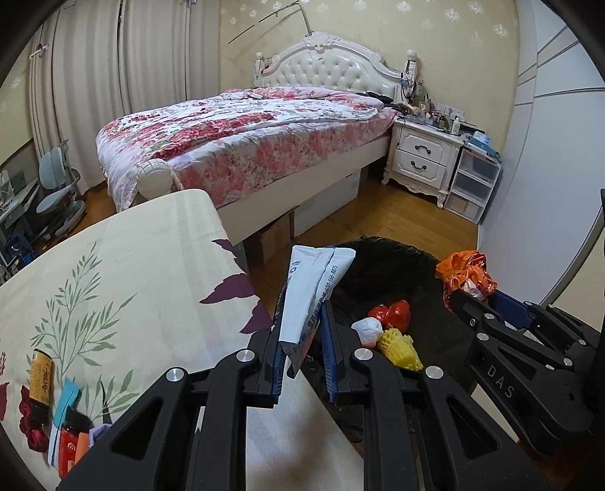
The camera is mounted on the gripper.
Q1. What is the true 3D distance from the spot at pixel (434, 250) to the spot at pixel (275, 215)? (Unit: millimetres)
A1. They're about 920 mm apart.

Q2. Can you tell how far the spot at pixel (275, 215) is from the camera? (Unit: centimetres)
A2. 94.2 cm, roughly.

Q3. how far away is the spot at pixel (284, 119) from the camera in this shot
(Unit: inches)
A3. It's 30.8 in away.

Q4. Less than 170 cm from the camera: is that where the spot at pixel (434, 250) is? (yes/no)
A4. Yes

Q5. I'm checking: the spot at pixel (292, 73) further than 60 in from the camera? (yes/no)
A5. Yes

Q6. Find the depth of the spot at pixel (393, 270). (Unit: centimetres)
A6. It's 36.1 cm away.

